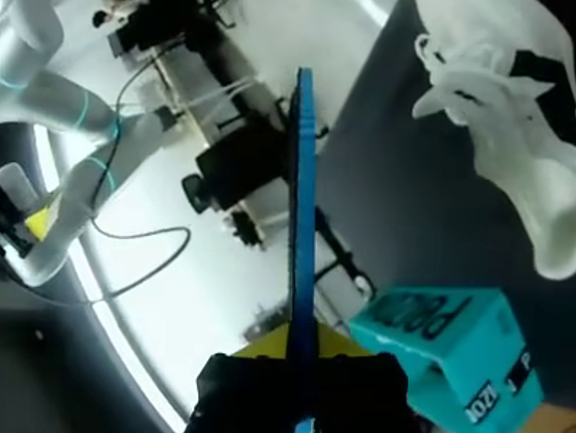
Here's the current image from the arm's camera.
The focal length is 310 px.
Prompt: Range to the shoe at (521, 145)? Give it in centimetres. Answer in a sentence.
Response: Relative to the camera, the shoe at (521, 145) sits at a depth of 15.7 centimetres.

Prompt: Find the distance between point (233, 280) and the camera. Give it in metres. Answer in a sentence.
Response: The distance from the camera to point (233, 280) is 3.003 metres.

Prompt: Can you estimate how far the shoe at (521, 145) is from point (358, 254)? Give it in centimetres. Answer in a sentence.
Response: The distance from point (358, 254) to the shoe at (521, 145) is 70.4 centimetres.

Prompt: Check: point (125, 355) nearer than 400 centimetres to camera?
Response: yes

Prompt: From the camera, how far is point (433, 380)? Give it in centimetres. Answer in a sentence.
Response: From where the picture was taken, point (433, 380) is about 66.1 centimetres away.

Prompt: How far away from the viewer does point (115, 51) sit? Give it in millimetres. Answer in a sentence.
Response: From the viewpoint of this photo, point (115, 51) is 3228 millimetres away.

